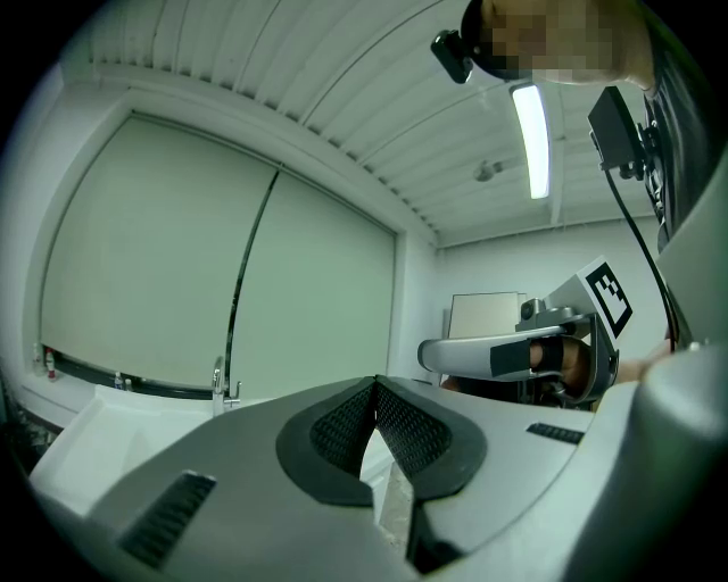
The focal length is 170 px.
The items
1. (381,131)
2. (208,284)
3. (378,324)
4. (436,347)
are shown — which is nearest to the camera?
(436,347)

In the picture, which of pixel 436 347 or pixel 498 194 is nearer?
pixel 436 347

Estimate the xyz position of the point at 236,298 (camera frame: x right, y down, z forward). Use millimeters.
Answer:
(-1019, 61, 1122)

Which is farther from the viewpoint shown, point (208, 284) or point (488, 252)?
point (488, 252)

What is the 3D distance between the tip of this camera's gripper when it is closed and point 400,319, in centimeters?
217.2

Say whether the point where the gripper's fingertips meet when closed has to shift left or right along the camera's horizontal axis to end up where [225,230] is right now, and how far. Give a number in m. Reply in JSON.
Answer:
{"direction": "left", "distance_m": 1.122}

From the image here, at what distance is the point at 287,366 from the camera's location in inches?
53.06

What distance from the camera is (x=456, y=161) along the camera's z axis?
1463 millimetres

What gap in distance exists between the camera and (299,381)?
1.409 meters

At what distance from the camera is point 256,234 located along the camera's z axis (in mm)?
1238

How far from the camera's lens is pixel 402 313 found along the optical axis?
2.230 meters

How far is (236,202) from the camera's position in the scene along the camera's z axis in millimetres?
1110

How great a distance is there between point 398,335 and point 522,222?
252.1cm

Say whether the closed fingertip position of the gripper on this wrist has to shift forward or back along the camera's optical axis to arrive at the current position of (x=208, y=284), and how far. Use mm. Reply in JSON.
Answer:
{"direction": "forward", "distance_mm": 874}

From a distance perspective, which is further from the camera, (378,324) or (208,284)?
(378,324)

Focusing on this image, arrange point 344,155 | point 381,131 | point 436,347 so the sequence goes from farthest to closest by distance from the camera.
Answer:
1. point 344,155
2. point 381,131
3. point 436,347

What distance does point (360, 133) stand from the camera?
1313 millimetres

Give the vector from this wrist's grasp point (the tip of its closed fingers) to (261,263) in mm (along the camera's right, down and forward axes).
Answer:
(-895, -278, 1155)

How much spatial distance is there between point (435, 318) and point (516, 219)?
208.2 cm

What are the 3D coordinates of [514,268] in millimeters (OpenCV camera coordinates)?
(2171, -324, 2113)

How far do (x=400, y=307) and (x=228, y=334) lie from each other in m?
1.911

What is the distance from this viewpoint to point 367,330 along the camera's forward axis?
201.7 cm

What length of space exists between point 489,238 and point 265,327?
3.325m

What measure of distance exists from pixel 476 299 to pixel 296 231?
2.395 m

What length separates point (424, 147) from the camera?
1377 mm

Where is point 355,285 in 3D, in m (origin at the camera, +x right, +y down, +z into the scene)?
(-0.156, -0.052, 1.928)

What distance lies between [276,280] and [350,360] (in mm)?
1142
